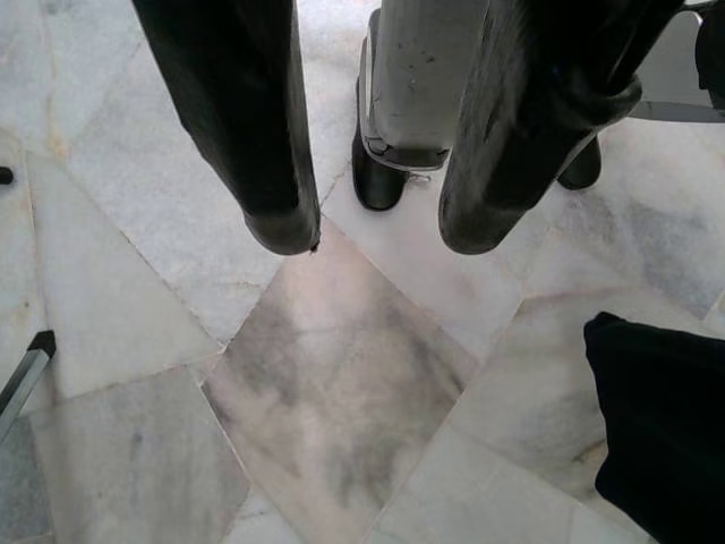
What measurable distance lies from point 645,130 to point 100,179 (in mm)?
754

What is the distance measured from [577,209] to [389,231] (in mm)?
263

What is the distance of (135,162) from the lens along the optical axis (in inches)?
24.08

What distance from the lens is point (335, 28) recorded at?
602mm

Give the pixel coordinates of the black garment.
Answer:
(663, 419)

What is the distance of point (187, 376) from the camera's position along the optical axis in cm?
61.6

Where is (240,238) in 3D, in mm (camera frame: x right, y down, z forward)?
(-166, -53, 615)

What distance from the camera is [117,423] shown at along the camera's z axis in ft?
2.014

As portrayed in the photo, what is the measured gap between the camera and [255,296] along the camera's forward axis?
61.6cm

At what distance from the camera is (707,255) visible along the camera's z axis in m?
0.628

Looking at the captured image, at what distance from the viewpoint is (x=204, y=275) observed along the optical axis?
2.019ft

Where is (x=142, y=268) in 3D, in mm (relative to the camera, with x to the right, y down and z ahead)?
(-301, -13, 614)

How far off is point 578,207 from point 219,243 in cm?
49.8

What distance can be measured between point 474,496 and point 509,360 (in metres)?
0.199

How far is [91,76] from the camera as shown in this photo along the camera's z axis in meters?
0.608
